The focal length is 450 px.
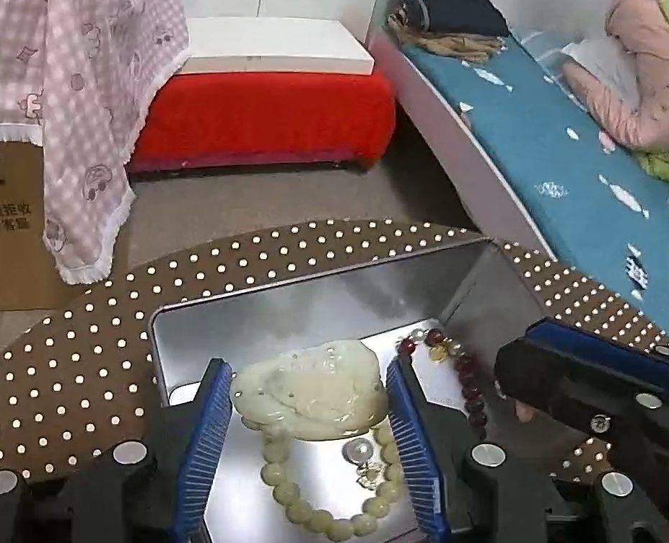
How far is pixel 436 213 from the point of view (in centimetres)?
138.9

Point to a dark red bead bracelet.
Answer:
[463,374]

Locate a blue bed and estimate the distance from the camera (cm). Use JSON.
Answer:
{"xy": [600, 201], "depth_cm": 90.5}

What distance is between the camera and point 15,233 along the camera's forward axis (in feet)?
2.335

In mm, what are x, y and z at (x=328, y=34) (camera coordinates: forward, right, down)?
(1209, -11, -712)

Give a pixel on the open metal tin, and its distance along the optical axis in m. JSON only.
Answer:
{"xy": [196, 345], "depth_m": 0.156}

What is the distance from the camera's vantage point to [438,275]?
191mm

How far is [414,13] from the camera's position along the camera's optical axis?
1122mm

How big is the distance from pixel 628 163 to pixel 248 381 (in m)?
1.365

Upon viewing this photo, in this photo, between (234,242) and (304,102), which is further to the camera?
(304,102)

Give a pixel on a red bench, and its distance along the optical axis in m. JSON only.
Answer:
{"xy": [261, 115], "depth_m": 1.119}

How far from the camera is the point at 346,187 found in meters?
1.370

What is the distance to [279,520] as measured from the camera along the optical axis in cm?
15.8

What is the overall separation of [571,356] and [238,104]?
110.7 centimetres

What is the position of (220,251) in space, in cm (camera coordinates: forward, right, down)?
(23.6, -6.2, -1.1)

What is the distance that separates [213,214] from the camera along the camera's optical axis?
119.0cm

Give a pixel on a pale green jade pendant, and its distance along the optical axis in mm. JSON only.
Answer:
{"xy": [309, 399], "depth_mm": 117}

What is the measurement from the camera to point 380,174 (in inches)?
56.91

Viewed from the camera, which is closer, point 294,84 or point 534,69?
point 294,84

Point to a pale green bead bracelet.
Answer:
(312,504)

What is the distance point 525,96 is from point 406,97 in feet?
1.161

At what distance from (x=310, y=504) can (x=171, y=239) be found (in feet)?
3.461

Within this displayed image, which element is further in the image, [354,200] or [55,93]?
[354,200]
